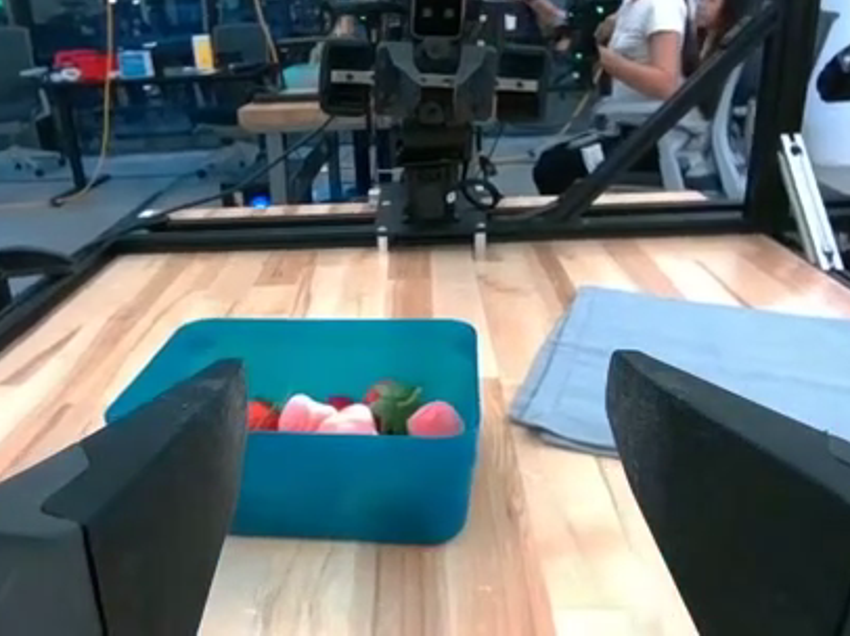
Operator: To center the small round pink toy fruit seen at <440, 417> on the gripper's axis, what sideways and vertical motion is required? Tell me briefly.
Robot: Move 3.4 centimeters to the right and 15.5 centimeters down.
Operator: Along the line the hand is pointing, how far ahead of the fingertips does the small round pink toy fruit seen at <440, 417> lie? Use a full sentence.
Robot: Depth-wise, along the approach, the small round pink toy fruit seen at <440, 417> lies in front of the fingers by 23.4 centimeters.
